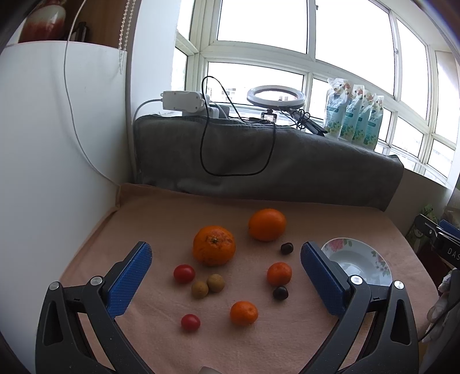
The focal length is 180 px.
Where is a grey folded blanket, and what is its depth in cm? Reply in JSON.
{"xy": [287, 164], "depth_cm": 38.6}
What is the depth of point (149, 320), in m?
0.18
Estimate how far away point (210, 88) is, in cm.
103.1
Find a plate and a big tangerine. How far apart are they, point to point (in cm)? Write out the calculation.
Plate: pixel (371, 255), depth ≈ 26.8 cm
Big tangerine: pixel (214, 244), depth ≈ 27.2 cm
Difference in the image plane ≈ 33.4 cm
Depth difference = 27.2 − 26.8 = 0.4 cm
Total distance = √(difference in the image plane² + depth difference²) = √(33.4² + 0.4²) = 33.4 cm
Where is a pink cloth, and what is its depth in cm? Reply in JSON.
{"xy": [161, 218], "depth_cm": 37.4}
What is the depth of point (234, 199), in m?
0.44
